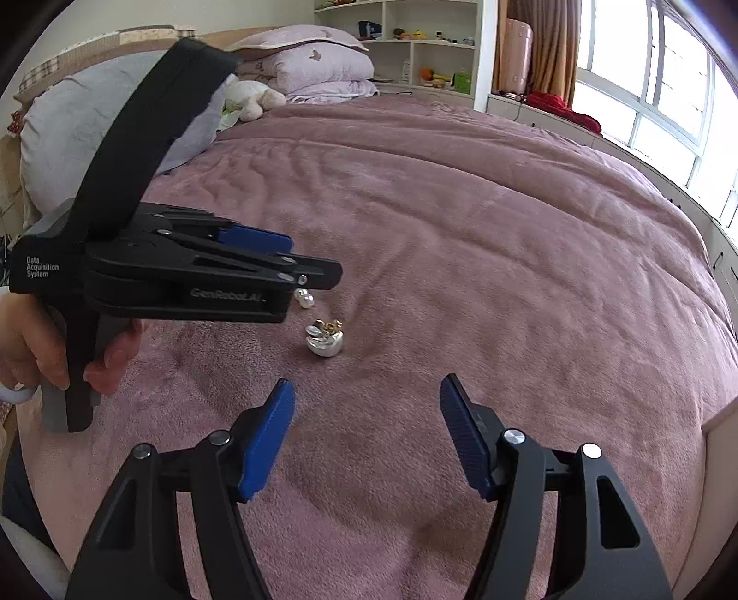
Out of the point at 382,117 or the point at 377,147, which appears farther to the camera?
the point at 382,117

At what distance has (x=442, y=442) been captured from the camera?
14.4 centimetres

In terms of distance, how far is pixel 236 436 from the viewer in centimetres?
7.6

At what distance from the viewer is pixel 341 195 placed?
1.169 ft

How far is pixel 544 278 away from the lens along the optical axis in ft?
0.795

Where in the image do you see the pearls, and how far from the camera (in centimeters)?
[305,298], 21.8 centimeters

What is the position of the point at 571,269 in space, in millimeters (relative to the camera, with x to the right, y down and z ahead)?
(222, -42, 252)

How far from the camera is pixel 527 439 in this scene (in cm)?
7.0

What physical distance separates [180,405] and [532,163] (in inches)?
24.49

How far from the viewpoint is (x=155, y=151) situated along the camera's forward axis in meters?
0.064

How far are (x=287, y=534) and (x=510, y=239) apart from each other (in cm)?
33.1

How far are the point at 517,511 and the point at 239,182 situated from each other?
552 mm

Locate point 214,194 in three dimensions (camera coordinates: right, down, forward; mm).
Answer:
(-270, -197, 413)

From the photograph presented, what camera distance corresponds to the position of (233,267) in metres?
0.100

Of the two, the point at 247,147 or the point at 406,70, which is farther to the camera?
the point at 406,70

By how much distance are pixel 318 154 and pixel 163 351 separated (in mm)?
452

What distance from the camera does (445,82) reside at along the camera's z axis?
3.764 ft

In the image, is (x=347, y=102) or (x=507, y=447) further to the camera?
(x=347, y=102)
